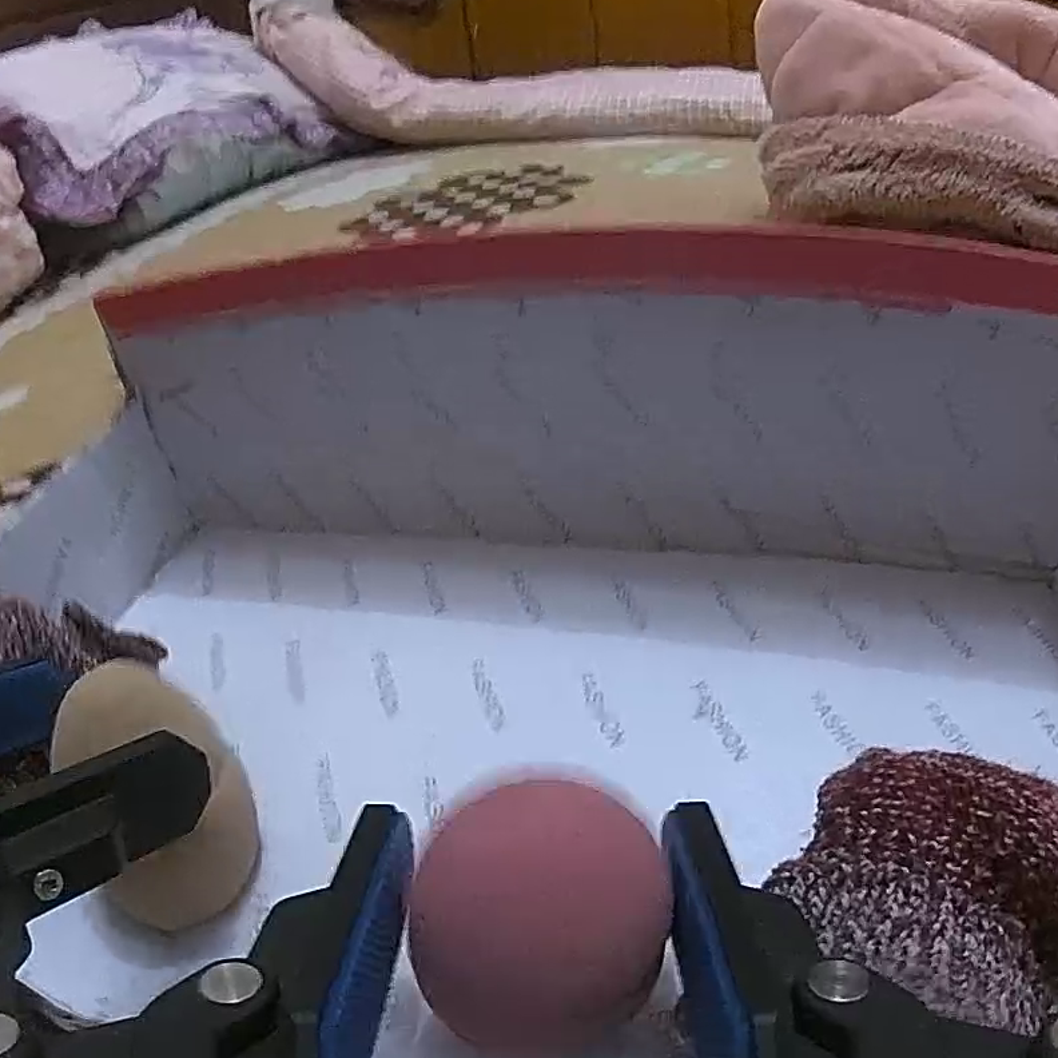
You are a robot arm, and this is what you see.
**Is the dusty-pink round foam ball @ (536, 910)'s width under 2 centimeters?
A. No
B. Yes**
A

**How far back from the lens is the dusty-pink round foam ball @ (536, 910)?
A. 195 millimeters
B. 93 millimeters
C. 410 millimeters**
B

